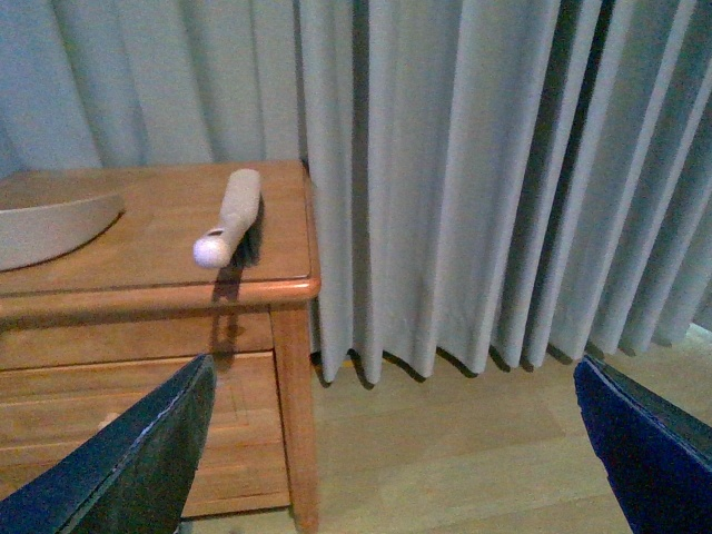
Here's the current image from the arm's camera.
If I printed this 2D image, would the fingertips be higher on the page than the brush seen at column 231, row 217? No.
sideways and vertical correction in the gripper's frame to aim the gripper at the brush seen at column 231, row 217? 4.7in left, 3.4in down.
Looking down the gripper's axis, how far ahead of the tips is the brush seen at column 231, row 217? 11.4in.
